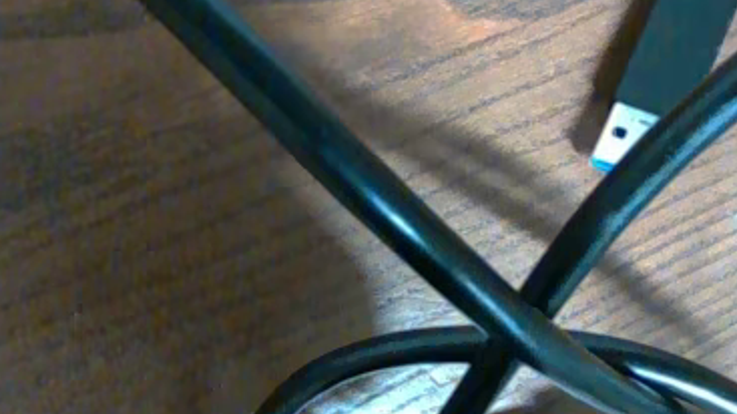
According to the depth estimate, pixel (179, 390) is 10.4 cm from the camera.
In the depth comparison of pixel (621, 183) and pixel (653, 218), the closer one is pixel (621, 183).
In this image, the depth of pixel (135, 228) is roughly 10.1 cm.
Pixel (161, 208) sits 10.2 cm from the camera.
